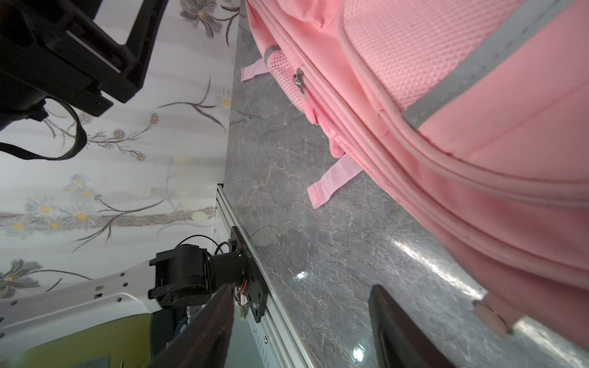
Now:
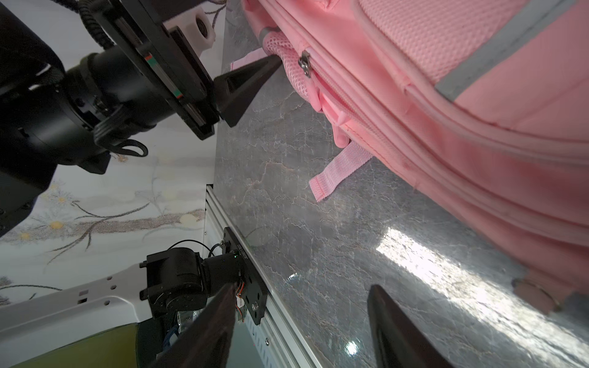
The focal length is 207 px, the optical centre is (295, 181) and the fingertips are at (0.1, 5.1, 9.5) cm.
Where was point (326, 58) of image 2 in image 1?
[317, 76]
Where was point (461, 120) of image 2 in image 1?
[422, 148]
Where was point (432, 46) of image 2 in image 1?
[402, 75]
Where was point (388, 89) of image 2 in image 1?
[369, 110]
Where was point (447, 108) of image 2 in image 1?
[411, 135]
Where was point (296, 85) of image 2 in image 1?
[292, 98]
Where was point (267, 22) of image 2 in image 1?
[270, 39]
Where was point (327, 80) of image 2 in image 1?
[317, 98]
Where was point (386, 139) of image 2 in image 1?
[366, 157]
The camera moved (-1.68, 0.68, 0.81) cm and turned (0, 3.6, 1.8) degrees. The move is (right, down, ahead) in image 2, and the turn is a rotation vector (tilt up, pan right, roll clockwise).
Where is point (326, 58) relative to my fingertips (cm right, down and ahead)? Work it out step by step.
Same point in image 1: (317, 76)
Lens distortion: small
Corrected for the turn = (317, 76) rotated by (0, -3.6, -1.8) degrees = (301, 76)
Disparity in x = 301 - 326 = -25 px
Pixels from centre = 301 - 295 = 6 px
Depth = (focal length * move right - pixels from centre * move ahead) / disparity = (207 * (-1.68) - 6 * 0.81) / (-25) = (-347.76 - 4.86) / (-25) = -352.62 / (-25) = 14.1 cm
Right of the camera: about 2.1 cm
Down from the camera: about -7.8 cm
From the fingertips = (right, down, depth) - fingertips = (2.1, -7.8, 14.1) - (0.1, 5.1, 9.5) = (2.0, -12.9, 4.6) cm
Would closing now pinch that exact spot? no
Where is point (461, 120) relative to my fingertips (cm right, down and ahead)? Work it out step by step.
Same point in image 1: (422, 148)
Lens distortion: small
Corrected for the turn = (422, 148) rotated by (0, -3.6, -1.8) degrees = (404, 146)
Disparity in x = 404 - 461 = -57 px
Pixels from centre = 404 - 295 = 109 px
Depth = (focal length * move right - pixels from centre * move ahead) / disparity = (207 * (-1.68) - 109 * 0.81) / (-57) = (-347.76 - 88.29) / (-57) = -436.05 / (-57) = 7.7 cm
Right of the camera: about 6.2 cm
Down from the camera: about -2.1 cm
From the fingertips = (right, down, depth) - fingertips = (6.2, -2.1, 7.7) - (0.1, 5.1, 9.5) = (6.1, -7.2, -1.8) cm
Would closing now pinch that exact spot? no
